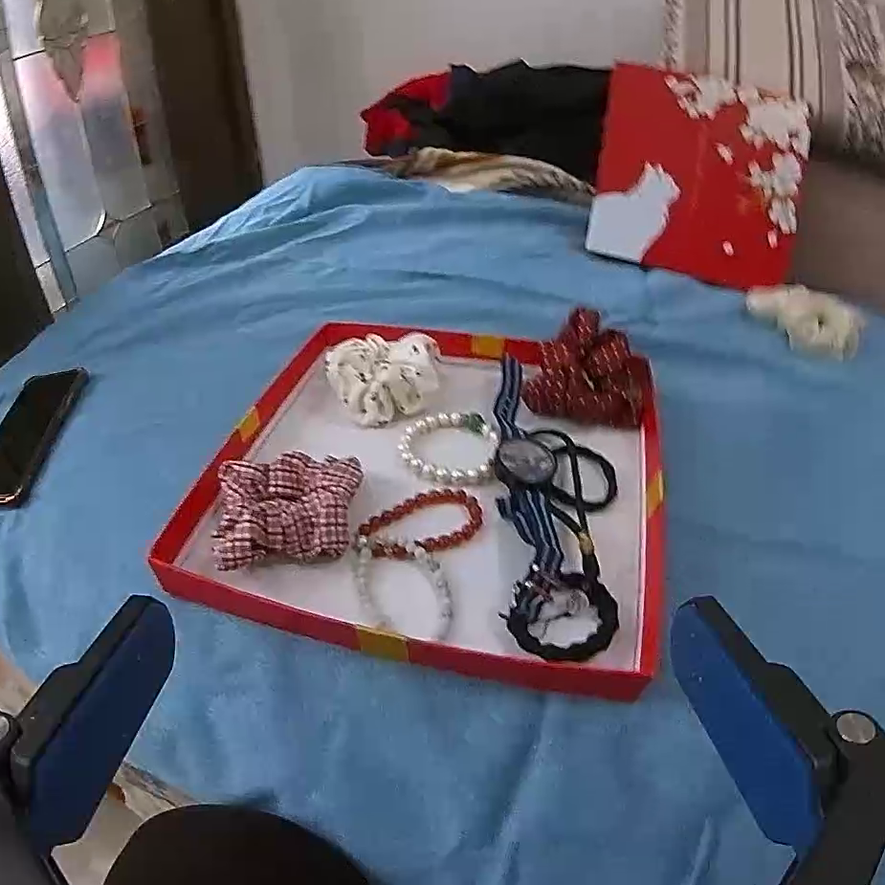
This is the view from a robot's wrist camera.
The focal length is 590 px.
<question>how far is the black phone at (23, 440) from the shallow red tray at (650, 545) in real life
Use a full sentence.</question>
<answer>The vector from the shallow red tray at (650, 545) to the black phone at (23, 440) has a length of 47.8 centimetres.</answer>
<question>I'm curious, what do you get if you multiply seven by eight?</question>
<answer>Seven multiplied by eight is 56.</answer>
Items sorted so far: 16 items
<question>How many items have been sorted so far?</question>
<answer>So far, 16 items have been sorted.</answer>
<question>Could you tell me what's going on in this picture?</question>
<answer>A shallow red box holding scrunchies, beaded bracelets, a watch and black hair ties sits on a blue cloth, with a gripper's two jaws in the foreground.</answer>
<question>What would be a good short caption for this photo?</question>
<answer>Accessories in a red box</answer>
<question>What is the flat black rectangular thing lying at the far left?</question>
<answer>A phone</answer>
